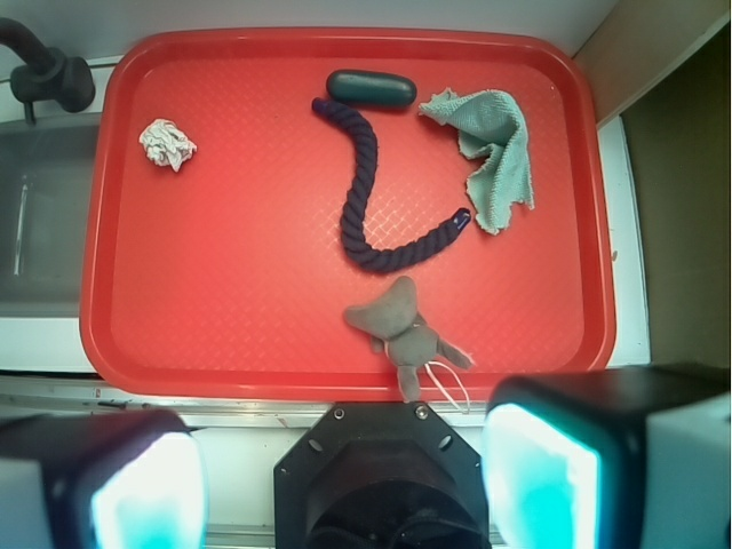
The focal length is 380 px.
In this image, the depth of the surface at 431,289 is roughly 11.5 inches.
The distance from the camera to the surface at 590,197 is 11.6 inches.
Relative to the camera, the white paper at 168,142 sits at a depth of 11.1 inches.
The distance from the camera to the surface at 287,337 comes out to 11.4 inches.
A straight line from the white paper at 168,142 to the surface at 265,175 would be 3.0 inches long.
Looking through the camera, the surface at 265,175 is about 12.0 inches away.
